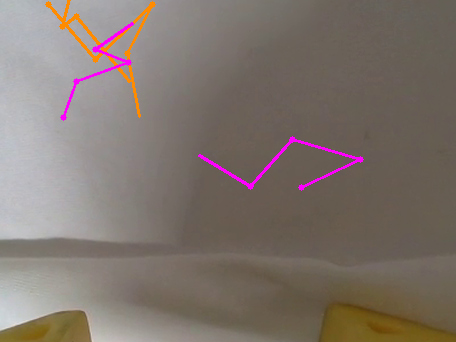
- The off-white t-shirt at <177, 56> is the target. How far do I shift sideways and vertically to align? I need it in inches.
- Left: 0.3 inches and up: 2.0 inches
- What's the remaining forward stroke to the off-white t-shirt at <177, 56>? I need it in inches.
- 1.3 inches
